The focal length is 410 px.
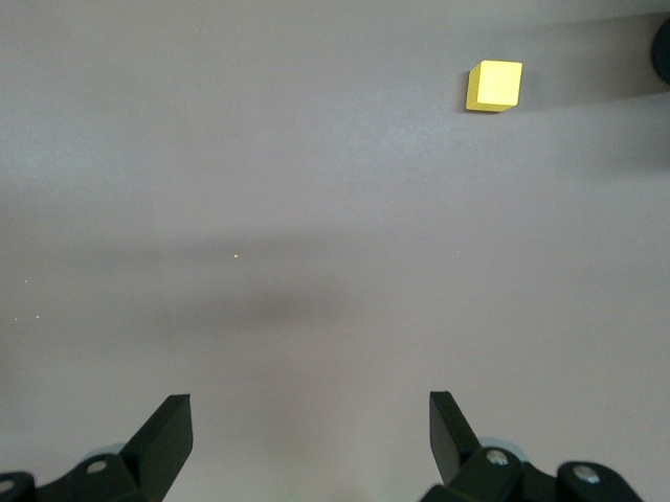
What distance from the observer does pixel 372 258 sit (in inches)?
22.33

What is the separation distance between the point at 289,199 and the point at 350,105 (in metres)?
0.148

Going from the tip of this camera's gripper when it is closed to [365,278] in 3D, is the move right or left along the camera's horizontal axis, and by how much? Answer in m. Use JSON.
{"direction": "right", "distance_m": 0.051}

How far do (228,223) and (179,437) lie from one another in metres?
0.445

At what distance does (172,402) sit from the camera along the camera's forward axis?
0.525 ft

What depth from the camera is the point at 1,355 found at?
1.970 feet

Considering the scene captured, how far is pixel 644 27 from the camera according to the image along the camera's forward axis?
0.511 meters

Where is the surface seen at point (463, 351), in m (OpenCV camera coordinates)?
(0.183, 0.145, 0.588)

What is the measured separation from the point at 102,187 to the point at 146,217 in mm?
72

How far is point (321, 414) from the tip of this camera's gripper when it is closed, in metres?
0.482

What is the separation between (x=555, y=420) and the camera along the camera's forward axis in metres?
0.604

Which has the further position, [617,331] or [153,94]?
[617,331]

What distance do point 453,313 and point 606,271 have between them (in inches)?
8.70

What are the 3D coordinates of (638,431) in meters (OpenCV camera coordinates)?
(0.453, 0.270, 0.605)

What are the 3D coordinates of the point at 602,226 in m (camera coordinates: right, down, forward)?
(0.365, -0.036, 0.554)

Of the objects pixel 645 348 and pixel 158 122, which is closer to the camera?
pixel 158 122

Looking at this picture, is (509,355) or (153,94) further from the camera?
(509,355)

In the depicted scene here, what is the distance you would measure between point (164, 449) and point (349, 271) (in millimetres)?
451

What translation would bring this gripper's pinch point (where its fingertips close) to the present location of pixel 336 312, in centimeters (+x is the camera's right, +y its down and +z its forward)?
(0.9, 2.6, 41.7)

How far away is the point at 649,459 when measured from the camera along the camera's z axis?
0.612 m

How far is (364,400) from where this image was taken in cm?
60.4

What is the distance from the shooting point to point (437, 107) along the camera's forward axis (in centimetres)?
53.2

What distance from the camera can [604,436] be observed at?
60.8cm

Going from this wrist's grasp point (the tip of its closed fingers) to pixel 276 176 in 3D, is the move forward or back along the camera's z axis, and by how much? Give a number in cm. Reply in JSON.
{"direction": "forward", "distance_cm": 38.6}

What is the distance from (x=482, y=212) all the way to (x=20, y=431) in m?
0.767
